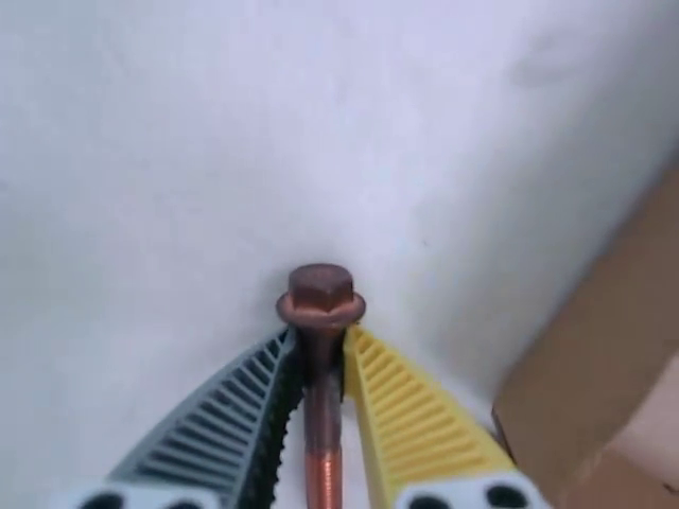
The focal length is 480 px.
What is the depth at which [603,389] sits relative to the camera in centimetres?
9.5

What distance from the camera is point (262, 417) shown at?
0.292 feet

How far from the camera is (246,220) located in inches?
4.52

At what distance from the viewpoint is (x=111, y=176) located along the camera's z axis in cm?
11.2

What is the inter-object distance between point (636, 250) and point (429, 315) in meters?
0.048

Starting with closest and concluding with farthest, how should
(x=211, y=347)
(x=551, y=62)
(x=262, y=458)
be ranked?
1. (x=262, y=458)
2. (x=551, y=62)
3. (x=211, y=347)

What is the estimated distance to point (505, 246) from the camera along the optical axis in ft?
0.380

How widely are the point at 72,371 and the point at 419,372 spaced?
9.1 cm

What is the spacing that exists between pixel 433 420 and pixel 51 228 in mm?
98

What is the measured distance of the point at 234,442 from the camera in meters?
0.084

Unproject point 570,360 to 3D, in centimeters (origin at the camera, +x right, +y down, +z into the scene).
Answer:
(5.2, 2.3, 10.8)

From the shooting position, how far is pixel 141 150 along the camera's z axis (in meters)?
0.110

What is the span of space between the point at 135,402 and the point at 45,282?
3.9 cm

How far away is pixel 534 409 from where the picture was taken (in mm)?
112

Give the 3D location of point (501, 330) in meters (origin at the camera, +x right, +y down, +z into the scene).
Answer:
(0.041, 0.019, 0.122)

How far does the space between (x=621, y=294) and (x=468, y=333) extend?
0.036m

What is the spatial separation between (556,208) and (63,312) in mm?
124

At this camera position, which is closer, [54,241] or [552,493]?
[552,493]

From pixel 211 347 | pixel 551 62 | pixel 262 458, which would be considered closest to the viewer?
pixel 262 458

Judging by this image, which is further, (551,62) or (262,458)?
(551,62)

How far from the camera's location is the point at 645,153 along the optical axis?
109 millimetres

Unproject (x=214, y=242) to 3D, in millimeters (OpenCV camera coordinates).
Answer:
(-31, -3, 116)

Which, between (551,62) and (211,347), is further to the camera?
(211,347)
